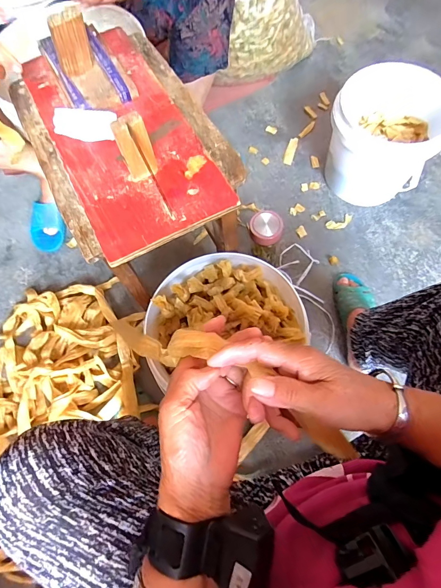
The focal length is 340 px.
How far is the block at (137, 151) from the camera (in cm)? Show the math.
Opposite edges: (123, 115), (146, 178)
Real size: about 7.7 cm
Size in the image = sqrt((146 - 123)^2 + (178 - 115)^2) = 67 px
Depth = focal length * real size / size in the image = 340 * 7.7 / 67 = 39.1 cm
